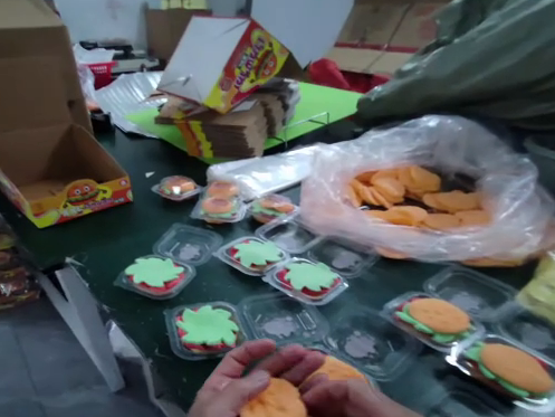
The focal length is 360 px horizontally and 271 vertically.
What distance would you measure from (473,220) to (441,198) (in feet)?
0.320

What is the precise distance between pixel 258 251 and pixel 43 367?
101.5cm

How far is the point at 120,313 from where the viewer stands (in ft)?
1.312

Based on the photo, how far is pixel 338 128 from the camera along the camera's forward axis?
1153mm

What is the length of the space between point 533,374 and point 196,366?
325 millimetres

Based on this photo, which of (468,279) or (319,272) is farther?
(468,279)

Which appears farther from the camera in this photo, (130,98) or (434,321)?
(130,98)

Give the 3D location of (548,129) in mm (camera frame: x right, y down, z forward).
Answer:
(591, -228, 1033)

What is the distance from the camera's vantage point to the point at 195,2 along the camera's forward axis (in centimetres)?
311.5

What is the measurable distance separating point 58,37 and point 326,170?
58.8 cm

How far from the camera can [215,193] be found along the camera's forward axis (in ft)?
2.164

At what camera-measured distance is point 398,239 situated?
55.9 cm

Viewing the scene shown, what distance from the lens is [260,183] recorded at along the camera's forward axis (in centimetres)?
77.2

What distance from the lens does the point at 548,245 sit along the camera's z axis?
0.615m

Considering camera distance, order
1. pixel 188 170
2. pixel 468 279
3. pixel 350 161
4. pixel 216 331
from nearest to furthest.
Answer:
pixel 216 331, pixel 468 279, pixel 350 161, pixel 188 170

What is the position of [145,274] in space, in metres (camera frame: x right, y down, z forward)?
(-0.173, 0.114, 0.435)

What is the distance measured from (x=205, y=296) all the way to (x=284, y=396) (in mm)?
223

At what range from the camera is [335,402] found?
252 millimetres

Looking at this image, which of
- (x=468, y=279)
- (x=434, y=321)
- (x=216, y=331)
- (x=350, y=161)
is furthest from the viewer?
(x=350, y=161)

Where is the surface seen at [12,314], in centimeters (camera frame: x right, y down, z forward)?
(-99.9, 52.8, 110.6)

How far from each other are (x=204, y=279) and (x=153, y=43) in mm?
3609

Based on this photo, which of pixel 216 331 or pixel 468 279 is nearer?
pixel 216 331

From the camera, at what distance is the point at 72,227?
0.586m
